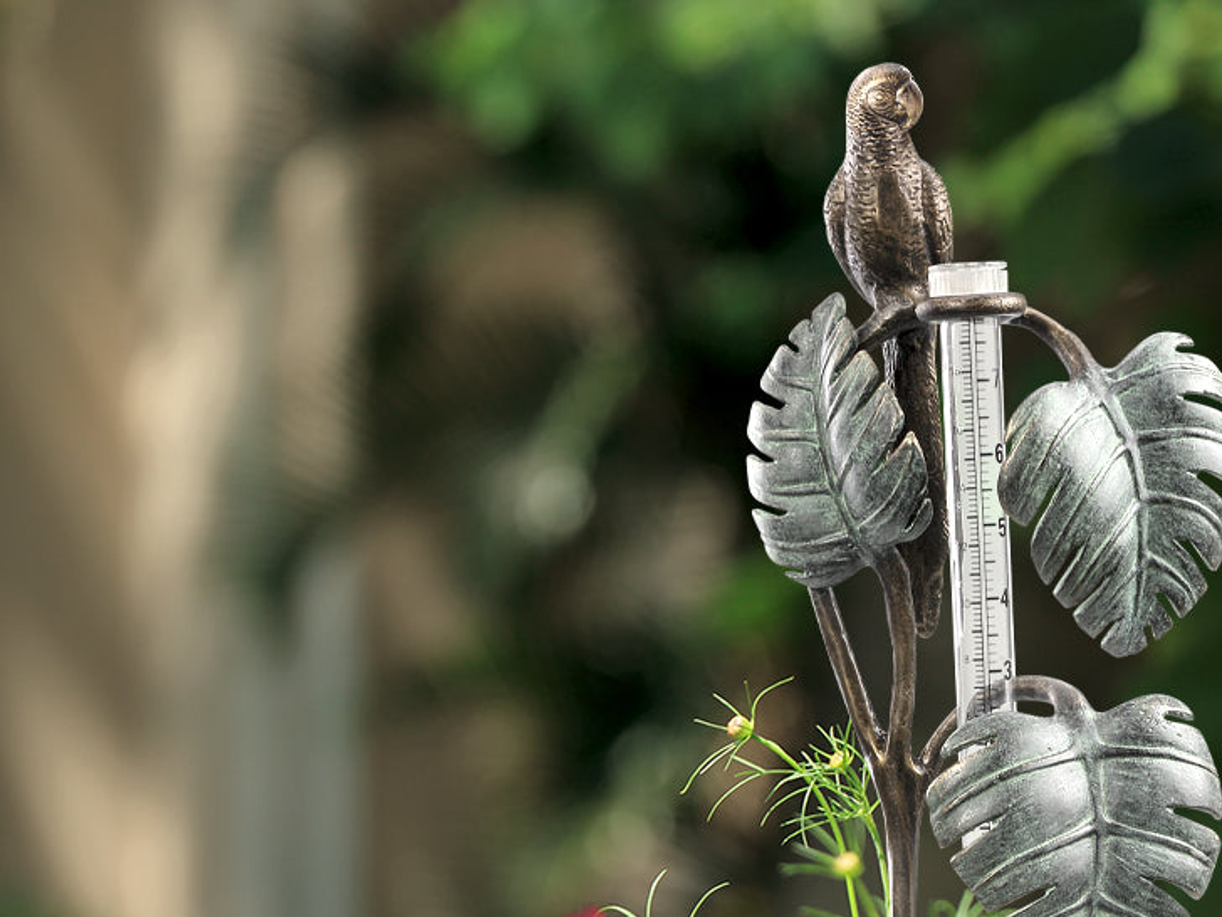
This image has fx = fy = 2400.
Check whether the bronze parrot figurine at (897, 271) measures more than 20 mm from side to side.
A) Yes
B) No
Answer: A
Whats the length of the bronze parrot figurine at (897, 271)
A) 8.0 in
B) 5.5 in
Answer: A
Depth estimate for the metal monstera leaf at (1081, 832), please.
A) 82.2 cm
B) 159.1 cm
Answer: A
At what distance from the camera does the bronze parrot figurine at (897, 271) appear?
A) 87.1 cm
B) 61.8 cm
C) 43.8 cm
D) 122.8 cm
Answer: A
